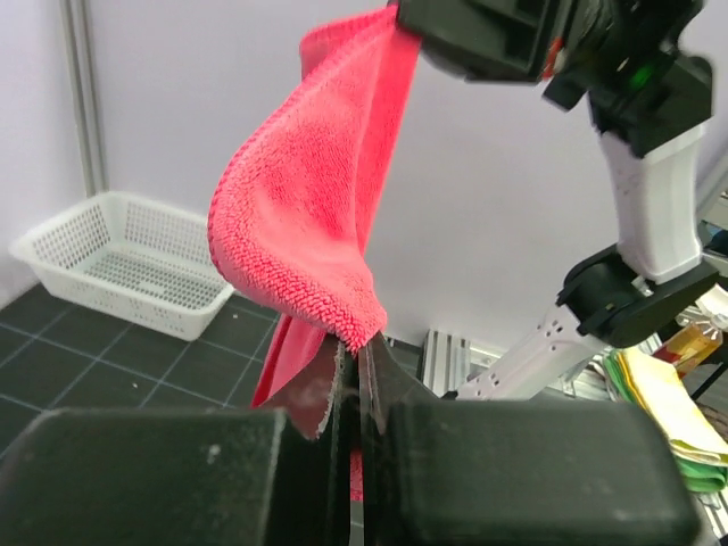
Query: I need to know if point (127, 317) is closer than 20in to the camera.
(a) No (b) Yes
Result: a
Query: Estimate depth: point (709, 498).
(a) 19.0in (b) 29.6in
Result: b
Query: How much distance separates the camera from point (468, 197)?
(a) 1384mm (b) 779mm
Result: b
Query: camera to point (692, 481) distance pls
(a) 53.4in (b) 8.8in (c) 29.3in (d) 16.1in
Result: c
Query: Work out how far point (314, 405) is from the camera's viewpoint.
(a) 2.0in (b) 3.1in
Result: b
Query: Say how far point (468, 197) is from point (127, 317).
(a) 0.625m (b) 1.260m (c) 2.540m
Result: a
